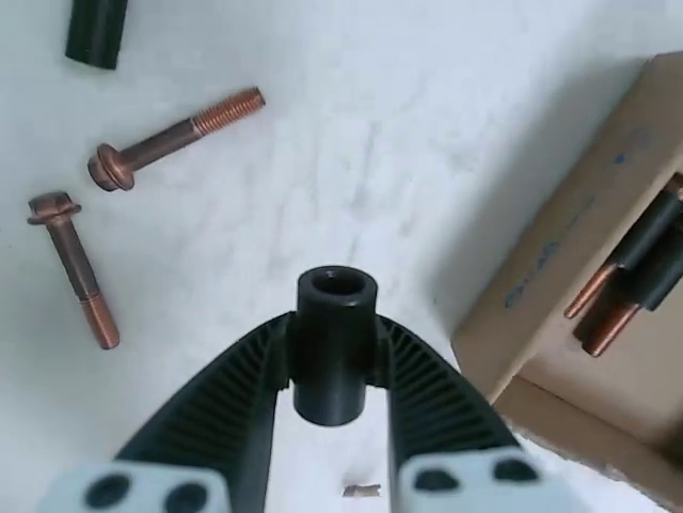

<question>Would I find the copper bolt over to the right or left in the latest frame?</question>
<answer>left</answer>
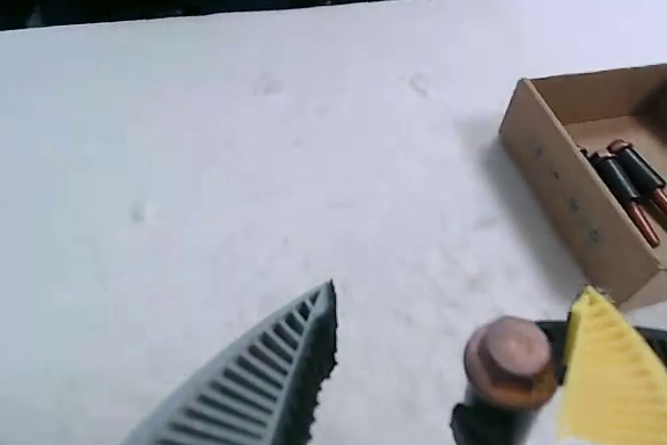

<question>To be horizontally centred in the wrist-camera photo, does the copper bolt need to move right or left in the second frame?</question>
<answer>left</answer>
